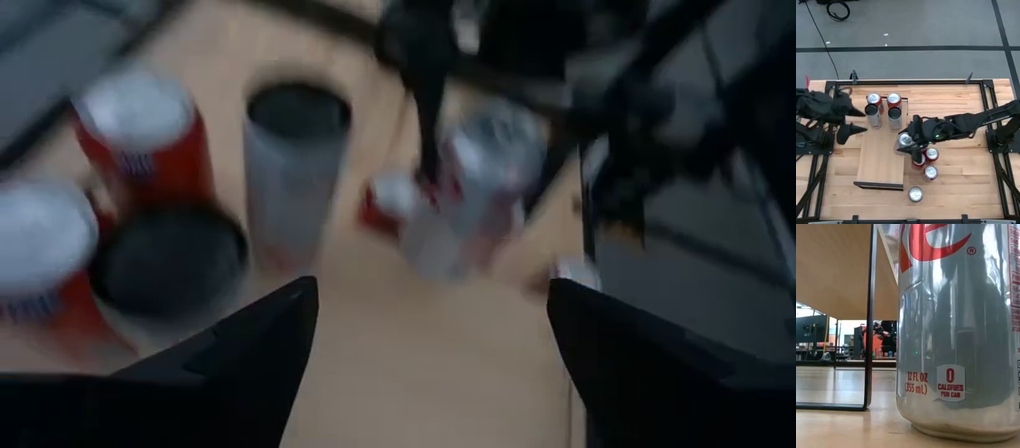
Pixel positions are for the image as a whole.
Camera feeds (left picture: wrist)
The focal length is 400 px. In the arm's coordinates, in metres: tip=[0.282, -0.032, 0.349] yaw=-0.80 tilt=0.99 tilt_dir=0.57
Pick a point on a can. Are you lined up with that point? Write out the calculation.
Can: at (479, 186)
Spot straight below the gripper: (325, 423)
Gap right in the picture ≈ 0.056 m
Gap up in the picture ≈ 0.105 m
Picture right, in the arm's axes = (cos(yaw), sin(yaw)) = (cos(-0.80), sin(-0.80)) = (0.697, -0.717)
Picture up, in the arm's axes = (-sin(yaw), cos(yaw)) = (0.717, 0.697)
Move = gap right · picture right + gap up · picture up = 0.056 · (0.697, -0.717) + 0.105 · (0.717, 0.697) = (0.114, 0.033) m
Goal = tip + move = (0.282, -0.032) + (0.114, 0.033) = (0.396, 0.001) m
Length of the move = √(0.114² + 0.033²) = 0.119 m
Lined up (within 0.02 m)? 0.119 ≥ 0.02, so no
